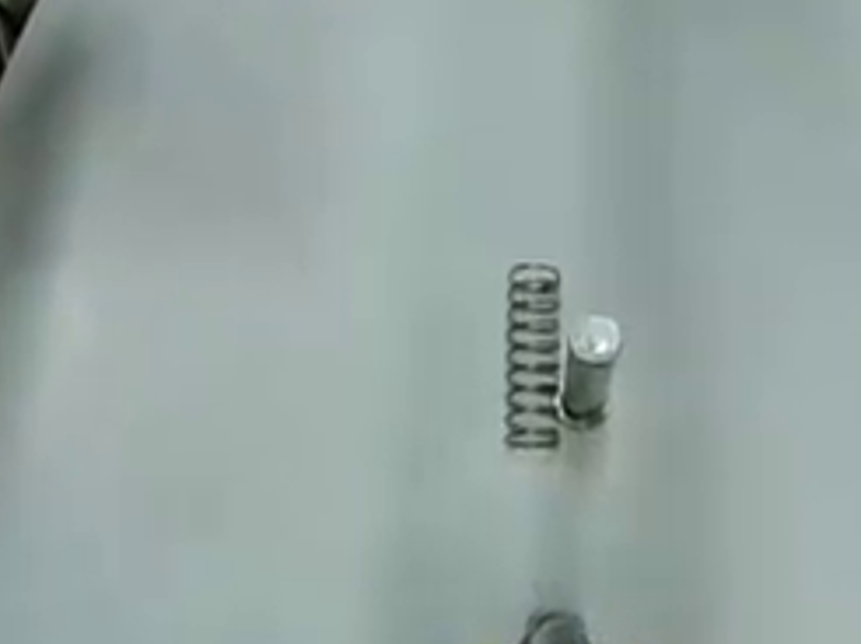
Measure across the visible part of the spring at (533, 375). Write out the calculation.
True size ≈ 5.7 cm
Edges: (533, 264), (533, 446)
Size in the image = 446 − 264 = 182 px
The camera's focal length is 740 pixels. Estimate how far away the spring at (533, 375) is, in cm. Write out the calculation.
Depth = focal length × true size / size in the image = 740 × 5.7 / 182 = 23.2 cm
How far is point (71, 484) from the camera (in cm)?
20.8
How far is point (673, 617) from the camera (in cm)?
19.8
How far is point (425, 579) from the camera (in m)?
0.201
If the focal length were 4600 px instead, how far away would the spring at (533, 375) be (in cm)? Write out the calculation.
Depth = focal length × true size / size in the image = 4600 × 5.7 / 182 = 144.1 cm
